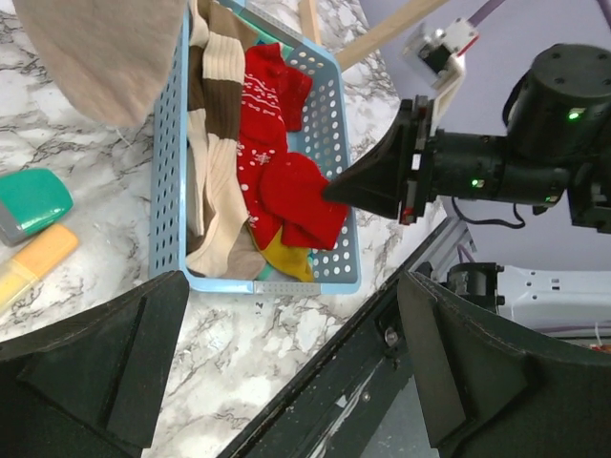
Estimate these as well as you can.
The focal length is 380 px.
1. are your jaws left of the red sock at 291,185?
No
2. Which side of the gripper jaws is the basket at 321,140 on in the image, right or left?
Right
